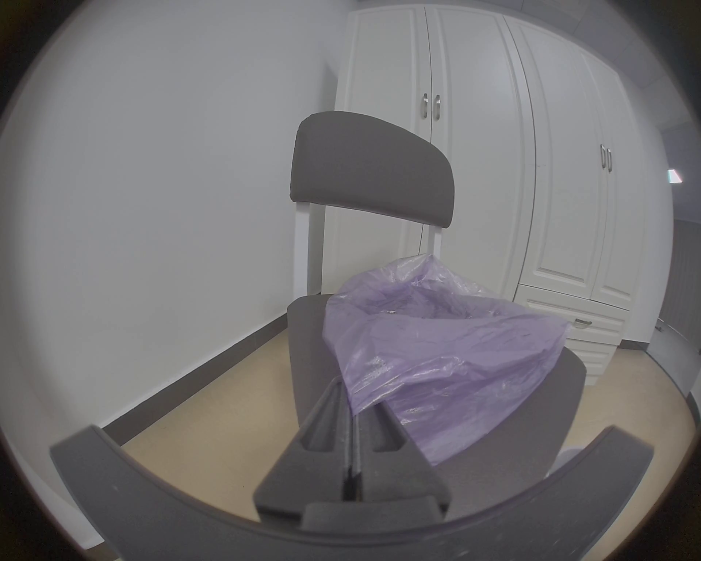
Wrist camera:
Input: What's the distance from my viewpoint to pixel [277, 162]? Answer in centimetres. Digits only.
Output: 69.9
Input: What's the distance from my viewpoint to pixel [271, 445]? Answer in centimetres. Digits only.
Output: 39.8
Input: What's the distance from my viewpoint to pixel [439, 245]? Answer in centimetres. Digits only.
Output: 45.7
Input: What's the distance from my viewpoint to pixel [467, 268]? Answer in centimetres. Digits only.
Output: 61.8
Input: What's the distance from my viewpoint to pixel [395, 123]? Answer in centimetres. Digits only.
Output: 56.8
Input: What's the distance from my viewpoint to pixel [505, 201]? Answer in centimetres. Digits only.
Output: 50.9
